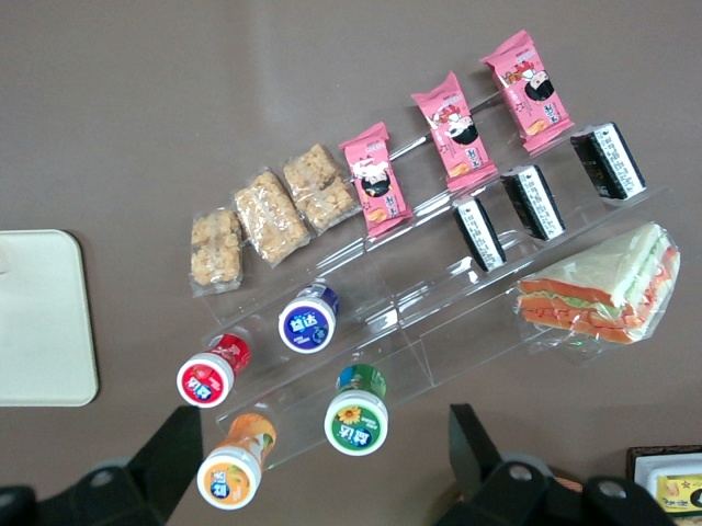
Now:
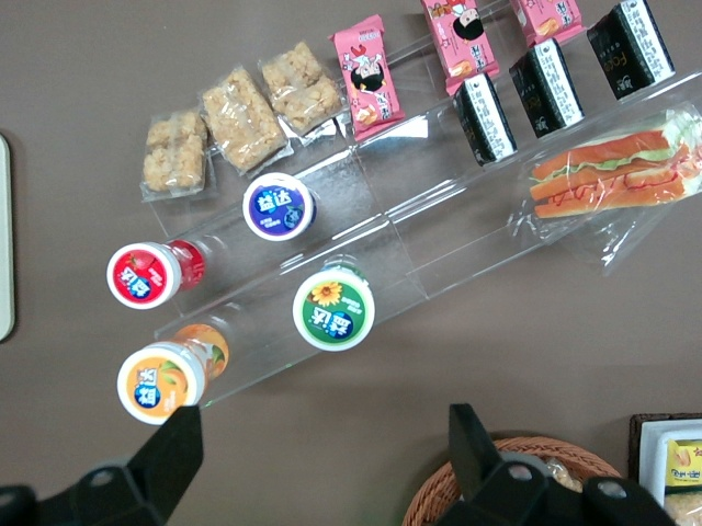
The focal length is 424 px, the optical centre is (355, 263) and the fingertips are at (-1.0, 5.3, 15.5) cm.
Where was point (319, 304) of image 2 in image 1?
[344, 422]
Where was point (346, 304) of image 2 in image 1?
[365, 422]
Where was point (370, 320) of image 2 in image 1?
[384, 431]
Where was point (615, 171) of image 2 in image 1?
[580, 309]
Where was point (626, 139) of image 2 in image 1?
[586, 290]
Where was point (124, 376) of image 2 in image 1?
[202, 475]
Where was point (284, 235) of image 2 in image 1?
[313, 348]
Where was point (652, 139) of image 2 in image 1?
[603, 297]
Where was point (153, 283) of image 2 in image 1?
[213, 388]
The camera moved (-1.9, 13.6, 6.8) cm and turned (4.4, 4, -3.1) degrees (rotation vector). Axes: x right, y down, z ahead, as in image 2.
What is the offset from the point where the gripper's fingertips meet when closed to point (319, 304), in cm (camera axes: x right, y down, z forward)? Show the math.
Same point in image 1: (344, 422)
Lens distortion: small
Corrected for the turn = (344, 422) rotated by (-4.4, -4, 3.1) degrees = (304, 460)
Parallax in y = 460 - 304 = 156 px
Pixels from centre = 460 - 263 = 197 px
Depth = (focal length * move down - pixels from centre * move ahead) / parallax = (424 * 13.6 - 197 * 6.8) / 156 = (5766.4 - 1339.6) / 156 = 4426.8 / 156 = 28.4 cm
Right of the camera = (x - centre x) * depth / focal length = (319 - 355) * 28.4 / 424 = -2.4 cm
Down from the camera = (y - centre y) * depth / focal length = (304 - 263) * 28.4 / 424 = 2.7 cm
Offset = (right, down, depth) - fingertips = (-2.4, 2.7, 28.4) - (-1.0, 5.3, 15.5) = (-1.4, -2.6, 12.9) cm
Would the fingertips close on that exact spot? no
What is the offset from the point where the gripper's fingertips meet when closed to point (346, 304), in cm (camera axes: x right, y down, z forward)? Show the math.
Same point in image 1: (365, 422)
Lens distortion: small
Corrected for the turn = (365, 422) rotated by (-4.4, -4, 3.1) degrees = (325, 460)
Parallax in y = 460 - 304 = 156 px
Pixels from centre = 460 - 263 = 197 px
Depth = (focal length * move down - pixels from centre * move ahead) / parallax = (424 * 13.6 - 197 * 6.8) / 156 = (5766.4 - 1339.6) / 156 = 4426.8 / 156 = 28.4 cm
Right of the camera = (x - centre x) * depth / focal length = (346 - 355) * 28.4 / 424 = -0.6 cm
Down from the camera = (y - centre y) * depth / focal length = (304 - 263) * 28.4 / 424 = 2.7 cm
Offset = (right, down, depth) - fingertips = (-0.6, 2.7, 28.4) - (-1.0, 5.3, 15.5) = (0.4, -2.6, 12.9) cm
Would the fingertips close on that exact spot? no
